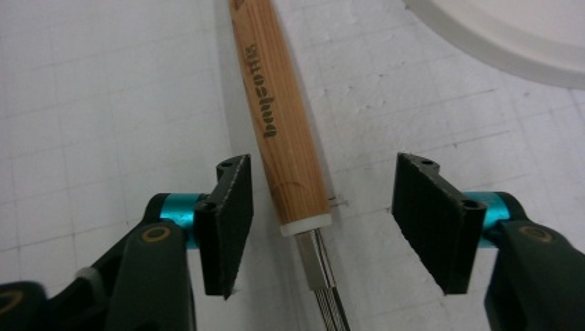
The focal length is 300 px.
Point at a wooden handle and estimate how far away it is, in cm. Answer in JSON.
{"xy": [275, 99], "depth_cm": 10.9}
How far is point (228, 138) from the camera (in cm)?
12.9
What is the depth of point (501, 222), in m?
0.067
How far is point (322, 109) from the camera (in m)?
0.130
